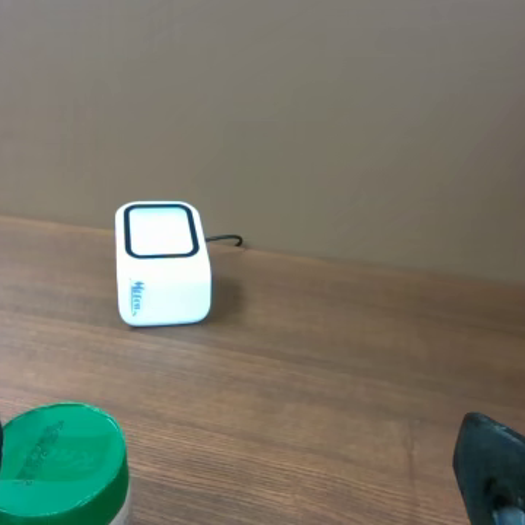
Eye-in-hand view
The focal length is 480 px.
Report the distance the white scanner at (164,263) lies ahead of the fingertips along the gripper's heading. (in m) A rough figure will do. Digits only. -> 0.33
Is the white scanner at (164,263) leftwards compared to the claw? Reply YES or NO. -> YES.
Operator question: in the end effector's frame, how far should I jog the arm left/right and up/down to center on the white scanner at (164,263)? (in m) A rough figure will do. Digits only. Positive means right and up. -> [-0.06, -0.12]
